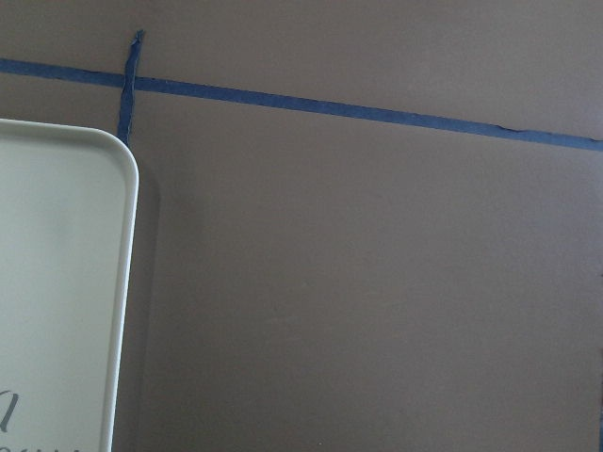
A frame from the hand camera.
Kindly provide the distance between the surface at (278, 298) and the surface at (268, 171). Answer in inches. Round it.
4 inches
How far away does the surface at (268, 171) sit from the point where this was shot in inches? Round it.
13 inches
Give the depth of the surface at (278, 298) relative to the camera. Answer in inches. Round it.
13 inches
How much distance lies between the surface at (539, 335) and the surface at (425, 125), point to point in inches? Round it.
8 inches
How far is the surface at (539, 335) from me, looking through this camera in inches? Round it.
14 inches
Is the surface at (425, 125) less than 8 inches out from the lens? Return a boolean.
false
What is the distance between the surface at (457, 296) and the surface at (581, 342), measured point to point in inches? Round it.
5 inches
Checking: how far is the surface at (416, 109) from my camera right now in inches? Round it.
14 inches
